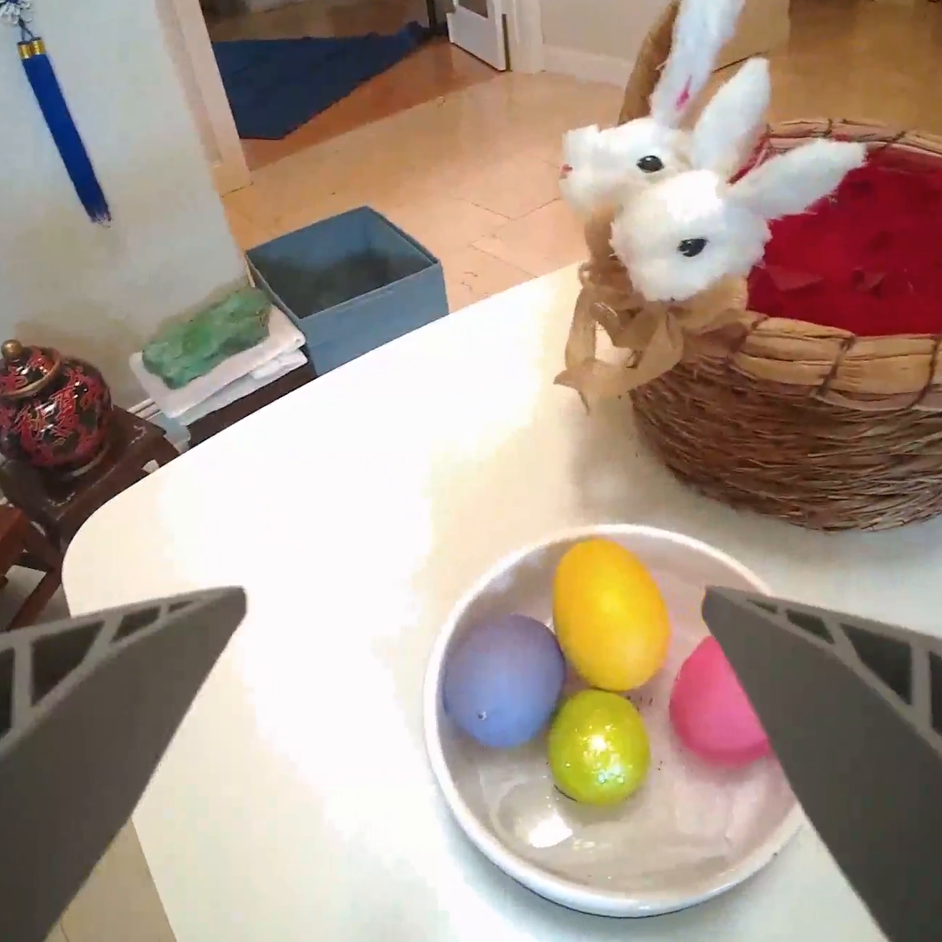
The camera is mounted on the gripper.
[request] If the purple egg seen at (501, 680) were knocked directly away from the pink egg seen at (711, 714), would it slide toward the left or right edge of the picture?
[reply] Left.
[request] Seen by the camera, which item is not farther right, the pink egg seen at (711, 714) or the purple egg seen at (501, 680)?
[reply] The purple egg.
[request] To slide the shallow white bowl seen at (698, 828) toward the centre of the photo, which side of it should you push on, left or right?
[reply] Right.
